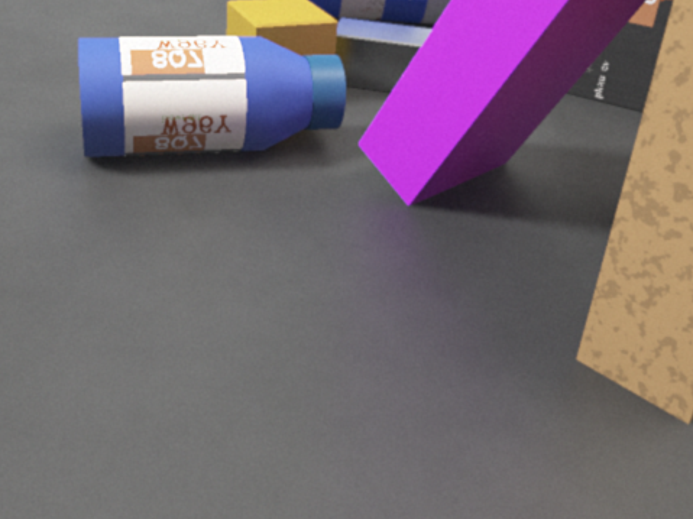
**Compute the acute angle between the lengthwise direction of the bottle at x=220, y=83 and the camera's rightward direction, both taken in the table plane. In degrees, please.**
16°

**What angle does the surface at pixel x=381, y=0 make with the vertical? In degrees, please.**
23°

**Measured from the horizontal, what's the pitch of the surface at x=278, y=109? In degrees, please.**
85°

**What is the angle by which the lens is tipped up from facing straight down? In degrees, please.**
58°

